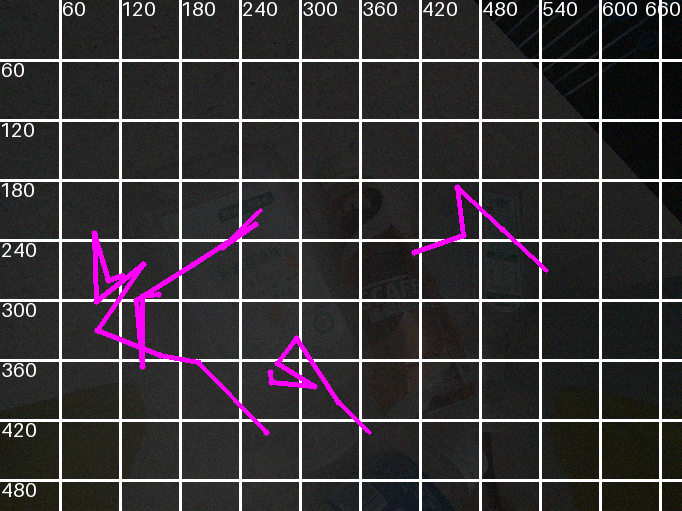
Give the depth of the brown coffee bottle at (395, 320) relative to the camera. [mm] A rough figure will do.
225 millimetres
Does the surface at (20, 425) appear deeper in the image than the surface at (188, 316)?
no
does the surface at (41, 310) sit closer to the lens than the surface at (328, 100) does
yes
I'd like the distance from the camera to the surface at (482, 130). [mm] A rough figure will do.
374 millimetres
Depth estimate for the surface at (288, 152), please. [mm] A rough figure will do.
283 millimetres
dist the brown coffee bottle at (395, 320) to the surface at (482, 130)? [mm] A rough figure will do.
233 millimetres
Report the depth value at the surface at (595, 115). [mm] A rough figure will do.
445 millimetres
